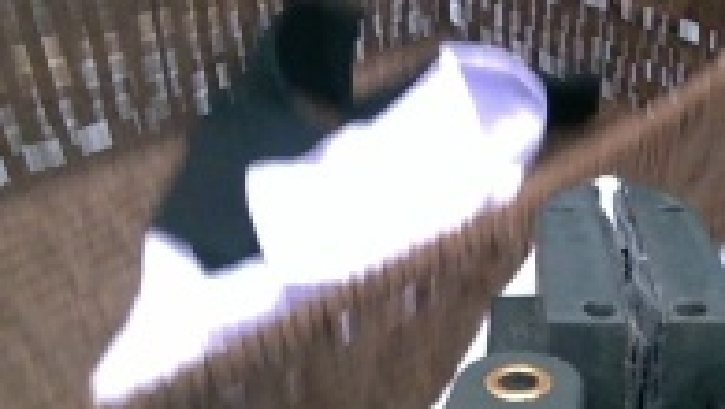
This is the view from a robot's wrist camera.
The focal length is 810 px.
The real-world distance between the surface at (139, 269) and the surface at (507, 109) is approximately 180 millimetres.
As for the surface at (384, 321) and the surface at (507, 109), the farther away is the surface at (507, 109).
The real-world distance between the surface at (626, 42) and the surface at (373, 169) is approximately 179 millimetres.
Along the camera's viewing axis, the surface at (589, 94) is 397 millimetres out.
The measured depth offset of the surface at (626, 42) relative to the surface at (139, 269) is 67 millimetres.
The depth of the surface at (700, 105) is 258 millimetres.
